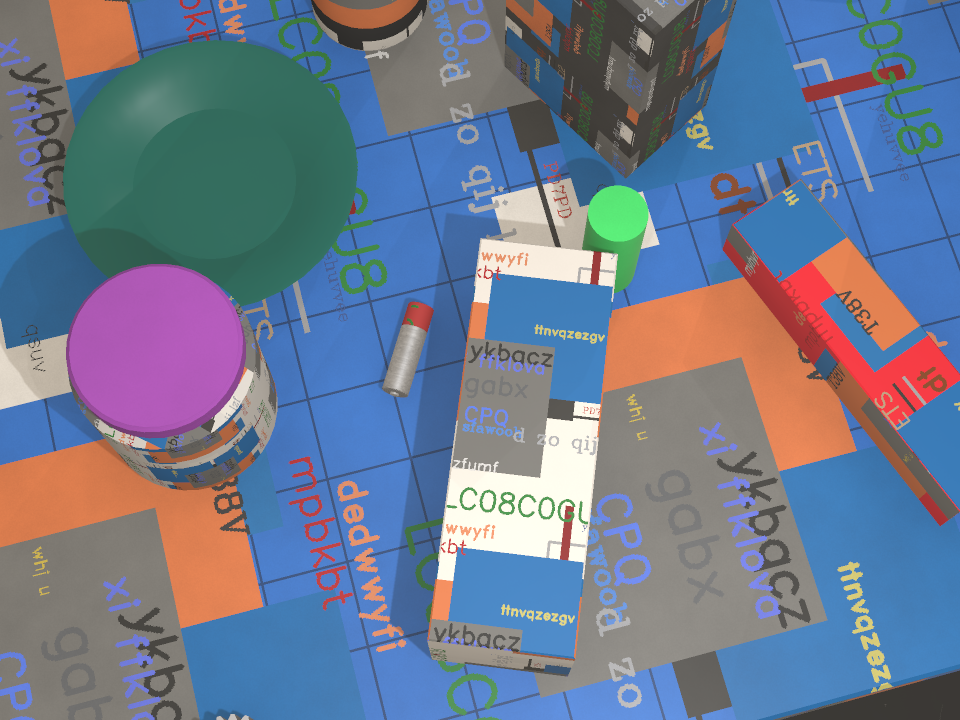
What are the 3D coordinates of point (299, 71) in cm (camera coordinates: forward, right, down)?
(90.7, -10.0, -16.0)

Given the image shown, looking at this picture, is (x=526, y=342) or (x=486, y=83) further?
(x=486, y=83)

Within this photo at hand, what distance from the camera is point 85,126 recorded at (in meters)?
0.898

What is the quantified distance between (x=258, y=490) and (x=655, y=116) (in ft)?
0.936

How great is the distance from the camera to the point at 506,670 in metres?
0.827

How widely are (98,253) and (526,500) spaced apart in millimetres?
276

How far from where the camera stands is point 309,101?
35.65 inches

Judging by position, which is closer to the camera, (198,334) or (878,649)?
(198,334)

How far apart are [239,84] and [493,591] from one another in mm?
332

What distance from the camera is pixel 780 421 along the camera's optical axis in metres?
0.866

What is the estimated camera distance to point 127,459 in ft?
2.668

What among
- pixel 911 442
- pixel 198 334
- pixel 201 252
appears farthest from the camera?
pixel 201 252

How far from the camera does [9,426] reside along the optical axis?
34.08 inches

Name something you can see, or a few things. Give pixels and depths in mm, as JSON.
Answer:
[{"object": "box", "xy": [523, 459], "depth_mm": 784}, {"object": "battery", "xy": [408, 349], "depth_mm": 863}]

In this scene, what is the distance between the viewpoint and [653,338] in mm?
880

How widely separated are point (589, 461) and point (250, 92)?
29.8cm

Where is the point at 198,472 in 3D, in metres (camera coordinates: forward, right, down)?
(0.817, -0.141, 0.056)

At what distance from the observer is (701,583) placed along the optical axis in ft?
2.757
